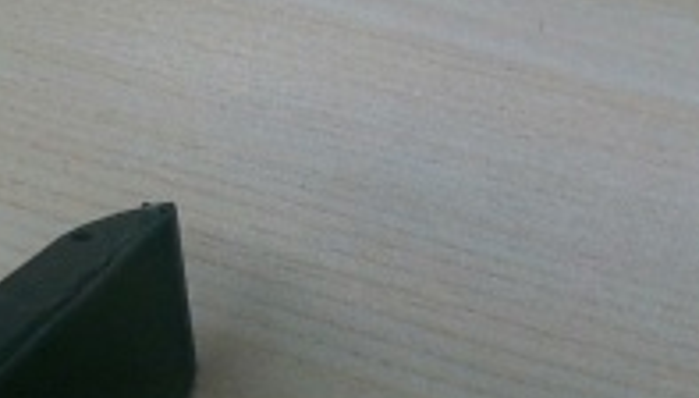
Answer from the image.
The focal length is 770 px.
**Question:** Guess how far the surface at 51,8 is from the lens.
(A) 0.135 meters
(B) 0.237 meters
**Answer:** A

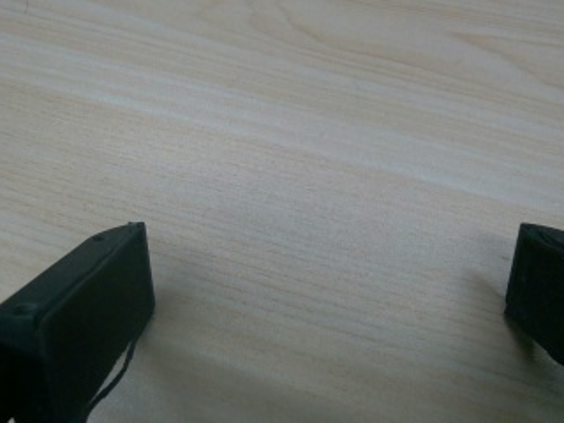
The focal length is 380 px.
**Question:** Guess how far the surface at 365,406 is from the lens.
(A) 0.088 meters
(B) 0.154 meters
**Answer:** A

